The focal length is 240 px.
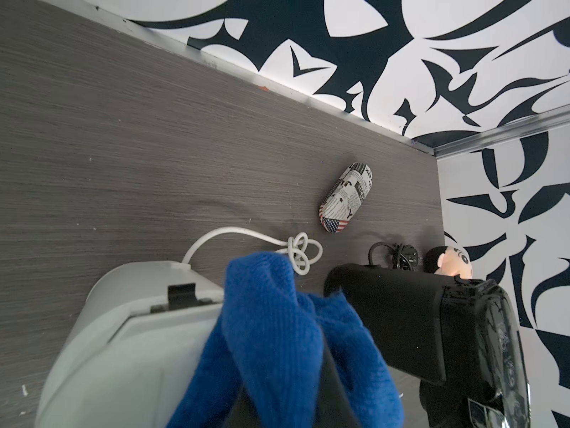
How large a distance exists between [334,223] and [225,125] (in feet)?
0.787

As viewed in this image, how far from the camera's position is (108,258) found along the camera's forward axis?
0.269 meters

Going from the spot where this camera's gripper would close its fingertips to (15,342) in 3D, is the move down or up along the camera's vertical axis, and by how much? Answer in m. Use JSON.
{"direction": "down", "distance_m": 0.064}

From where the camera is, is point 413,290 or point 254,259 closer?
point 254,259

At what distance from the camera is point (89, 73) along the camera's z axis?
0.274 m

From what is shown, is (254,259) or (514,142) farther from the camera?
(514,142)

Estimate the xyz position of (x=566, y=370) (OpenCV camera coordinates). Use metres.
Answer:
(0.651, 0.340, 0.562)

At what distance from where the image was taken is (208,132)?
0.346m

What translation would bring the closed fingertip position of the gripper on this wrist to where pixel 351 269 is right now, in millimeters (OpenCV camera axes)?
(116, 44, 327)

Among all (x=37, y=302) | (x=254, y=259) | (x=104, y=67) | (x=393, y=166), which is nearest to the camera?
(x=254, y=259)

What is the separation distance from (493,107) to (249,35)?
23.04 inches

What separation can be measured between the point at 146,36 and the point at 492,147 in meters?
0.870

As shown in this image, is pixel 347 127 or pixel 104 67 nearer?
pixel 104 67

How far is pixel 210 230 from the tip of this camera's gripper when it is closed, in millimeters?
260

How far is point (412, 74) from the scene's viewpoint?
1.444ft

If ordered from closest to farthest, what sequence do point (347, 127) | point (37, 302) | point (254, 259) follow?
point (254, 259)
point (37, 302)
point (347, 127)

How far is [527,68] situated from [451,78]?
12.6 centimetres

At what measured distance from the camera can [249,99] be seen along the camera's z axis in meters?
0.389

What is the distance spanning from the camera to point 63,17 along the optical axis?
26.4 centimetres

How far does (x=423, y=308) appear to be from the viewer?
29.9 cm

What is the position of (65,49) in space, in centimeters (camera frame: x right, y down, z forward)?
(-24.7, -17.3, 26.3)

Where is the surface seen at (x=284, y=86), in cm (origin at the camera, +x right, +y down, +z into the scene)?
(0.0, -23.0, 45.4)

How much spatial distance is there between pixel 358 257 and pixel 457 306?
0.226m

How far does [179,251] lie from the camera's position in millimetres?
310

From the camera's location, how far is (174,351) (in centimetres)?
9.4

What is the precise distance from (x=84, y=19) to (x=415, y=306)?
1.698ft

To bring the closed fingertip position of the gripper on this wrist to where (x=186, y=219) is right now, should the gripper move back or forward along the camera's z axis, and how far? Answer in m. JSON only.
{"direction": "forward", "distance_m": 0.222}
